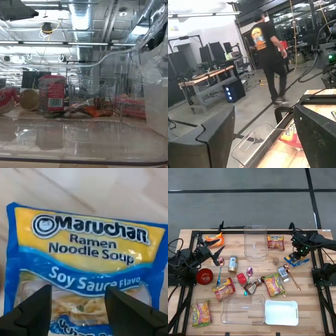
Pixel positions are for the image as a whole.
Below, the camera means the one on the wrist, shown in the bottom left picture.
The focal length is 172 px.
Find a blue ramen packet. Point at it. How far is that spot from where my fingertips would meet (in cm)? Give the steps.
Where the fingertips would meet: at (79, 292), depth ≈ 10.9 cm
Blue ramen packet: at (85, 278), depth ≈ 13.2 cm
Ahead = object depth − fingertip depth = 13.2 − 10.9 = 2.3 cm
Right of the fingertips ≈ 0.6 cm
Down from the fingertips ≈ -0.7 cm
Distance = √(ahead² + right² + down²) = √(2.3² + 0.6² + (-0.7)²) = 2.5 cm
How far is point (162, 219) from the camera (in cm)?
15.4
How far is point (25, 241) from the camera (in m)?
0.135
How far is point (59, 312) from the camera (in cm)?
13.4
